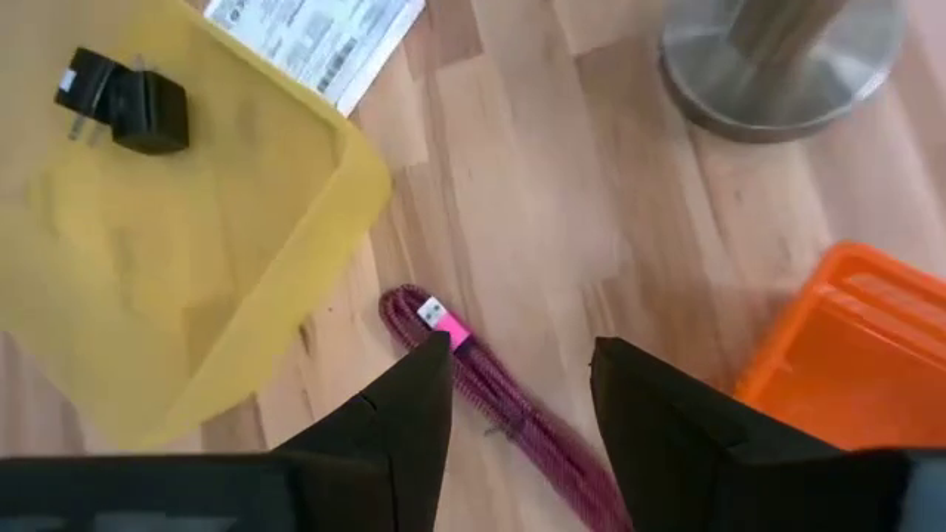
For the arm to point straight at the black clip at pixel <126, 101>, its up/down shift in the gripper's own frame is 5.0 cm up.
The black clip at pixel <126, 101> lies to the gripper's left.
The approach depth from the fingertips to the black clip at pixel <126, 101> is about 20.1 cm.
